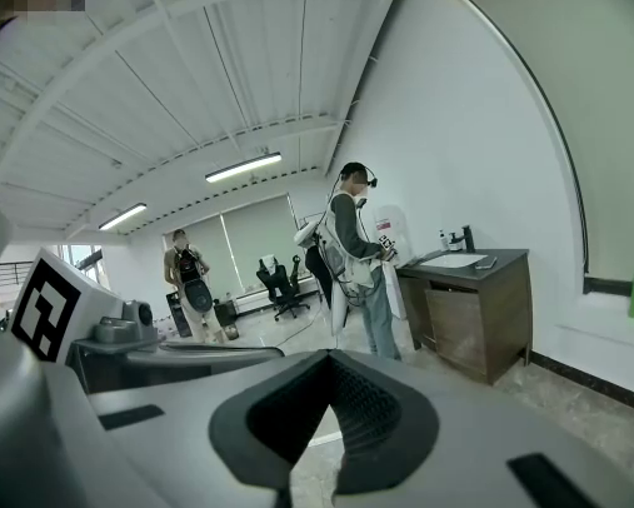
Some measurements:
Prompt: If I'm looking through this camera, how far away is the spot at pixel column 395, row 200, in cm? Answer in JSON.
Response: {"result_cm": 200.3}

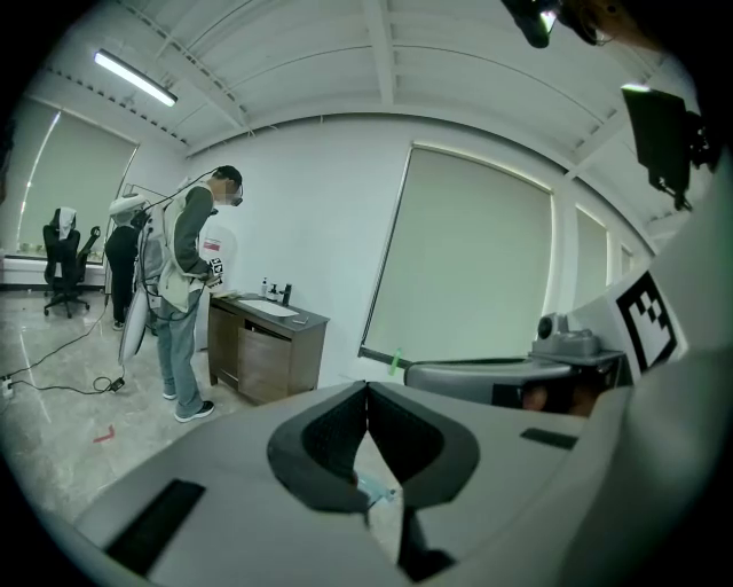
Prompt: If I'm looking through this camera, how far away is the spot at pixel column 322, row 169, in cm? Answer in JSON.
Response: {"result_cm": 142.7}

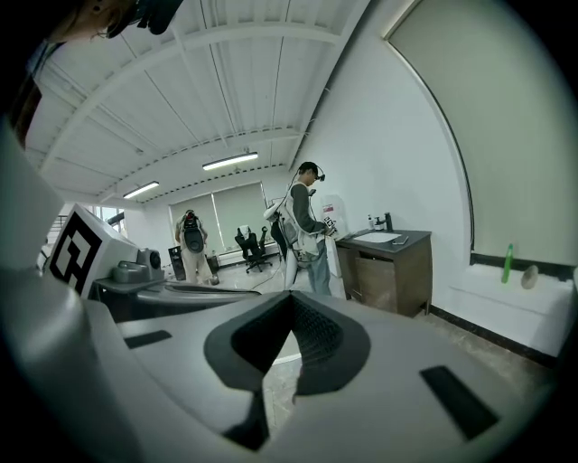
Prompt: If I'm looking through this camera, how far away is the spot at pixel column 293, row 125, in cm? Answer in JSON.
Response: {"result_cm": 252.3}

